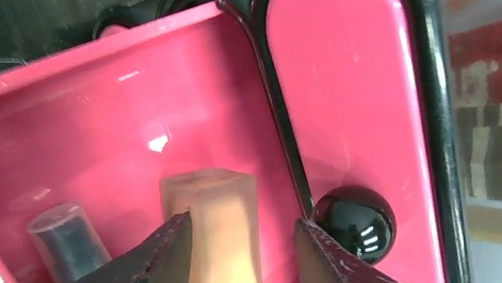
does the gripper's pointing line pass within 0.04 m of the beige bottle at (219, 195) Yes.
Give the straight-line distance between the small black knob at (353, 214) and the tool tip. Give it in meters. Looks like 0.038 m.
